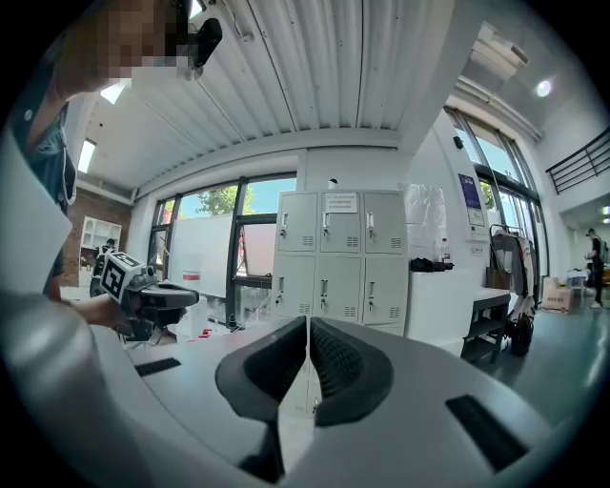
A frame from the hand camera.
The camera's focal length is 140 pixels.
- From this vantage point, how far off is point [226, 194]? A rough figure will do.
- Estimated at 83 inches.
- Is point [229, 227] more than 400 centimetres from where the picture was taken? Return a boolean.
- False
